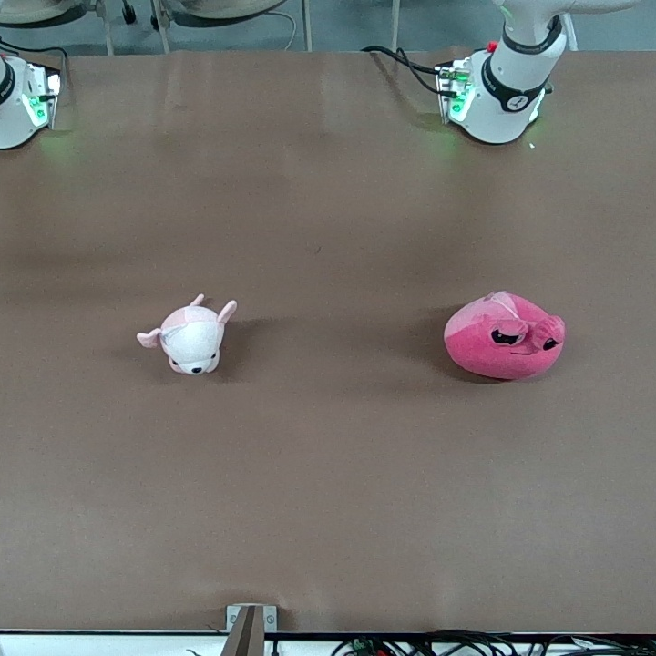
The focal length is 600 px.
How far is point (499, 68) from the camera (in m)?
1.139
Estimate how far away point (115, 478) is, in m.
1.048
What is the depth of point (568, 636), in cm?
94.7
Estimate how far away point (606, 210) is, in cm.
121.5
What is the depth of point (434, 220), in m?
1.211
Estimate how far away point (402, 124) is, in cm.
130.5
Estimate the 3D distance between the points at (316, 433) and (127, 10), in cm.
214.4
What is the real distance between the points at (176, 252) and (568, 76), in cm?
95.8
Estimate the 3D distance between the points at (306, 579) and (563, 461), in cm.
48.9
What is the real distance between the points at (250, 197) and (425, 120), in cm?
43.0
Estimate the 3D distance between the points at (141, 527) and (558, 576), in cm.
68.9
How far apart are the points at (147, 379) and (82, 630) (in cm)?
42.4
